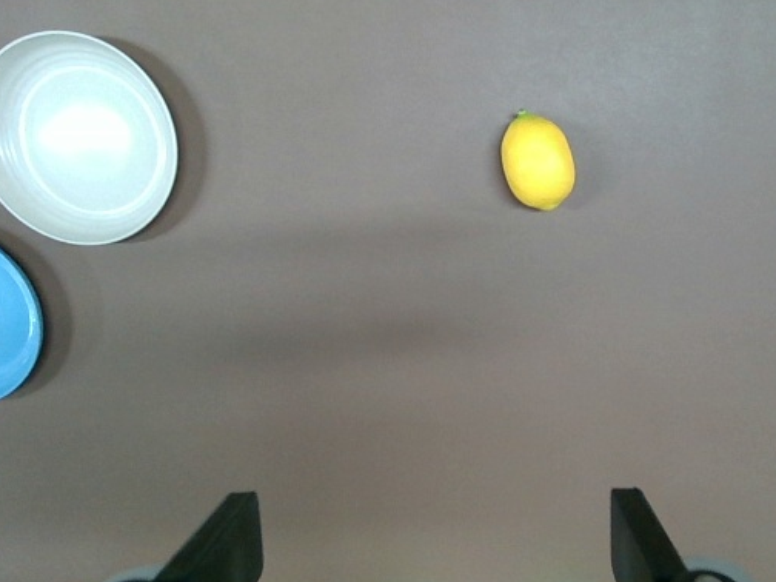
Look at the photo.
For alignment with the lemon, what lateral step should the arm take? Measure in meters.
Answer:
0.067 right
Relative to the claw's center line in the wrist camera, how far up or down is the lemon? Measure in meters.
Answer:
0.128 up
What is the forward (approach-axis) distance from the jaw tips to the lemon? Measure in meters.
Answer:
0.374
